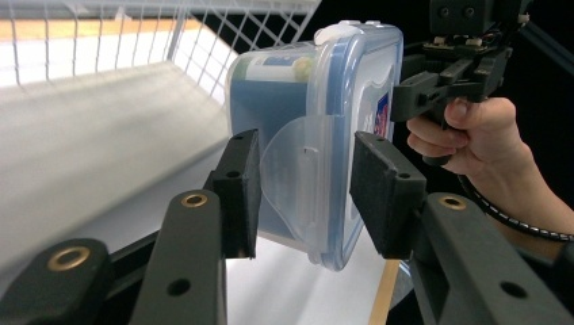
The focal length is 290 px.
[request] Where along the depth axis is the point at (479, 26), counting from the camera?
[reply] Roughly 22.1cm.
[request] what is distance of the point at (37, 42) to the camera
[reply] About 32.9cm from the camera.
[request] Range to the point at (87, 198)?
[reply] I'd estimate 24.1cm.
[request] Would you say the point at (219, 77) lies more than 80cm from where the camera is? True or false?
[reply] False
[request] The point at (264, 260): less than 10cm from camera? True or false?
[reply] False
